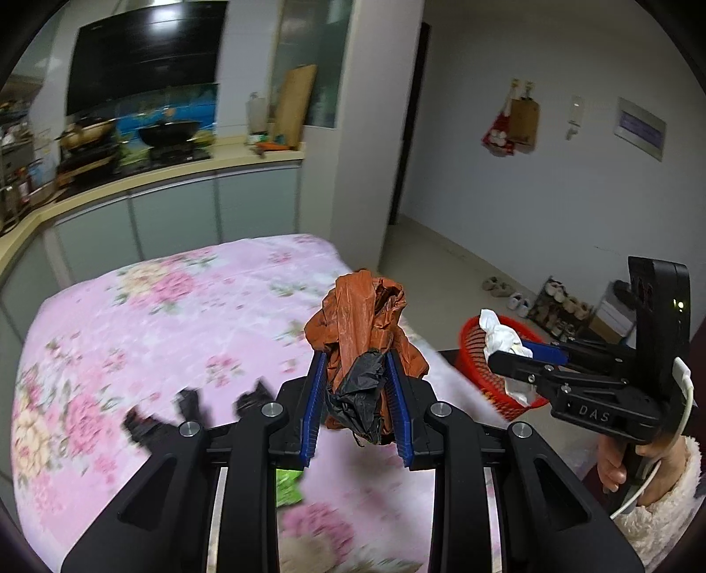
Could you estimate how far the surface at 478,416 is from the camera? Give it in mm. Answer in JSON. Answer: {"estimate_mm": 279}
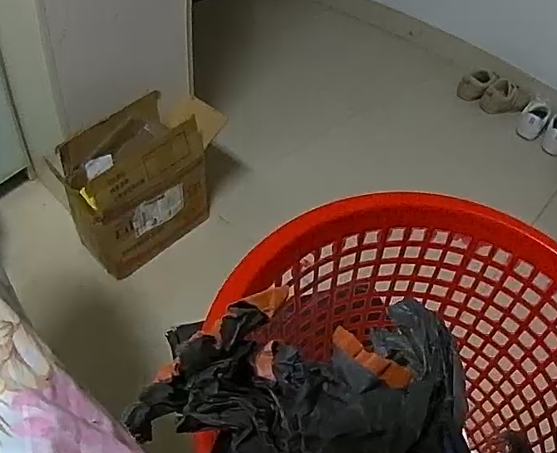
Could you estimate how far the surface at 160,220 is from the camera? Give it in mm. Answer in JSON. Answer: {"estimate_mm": 1042}
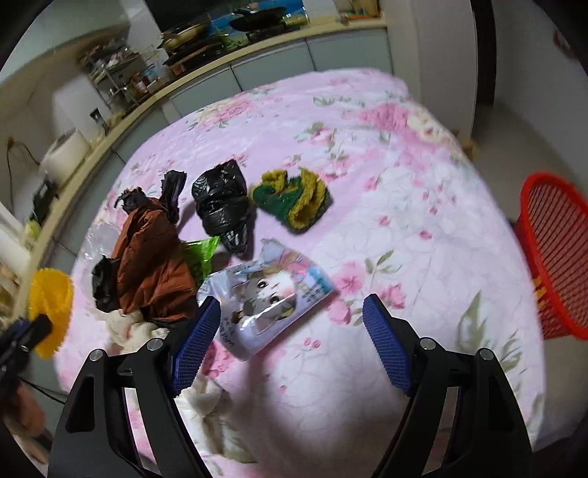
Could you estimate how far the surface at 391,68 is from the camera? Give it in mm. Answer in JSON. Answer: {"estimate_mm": 785}
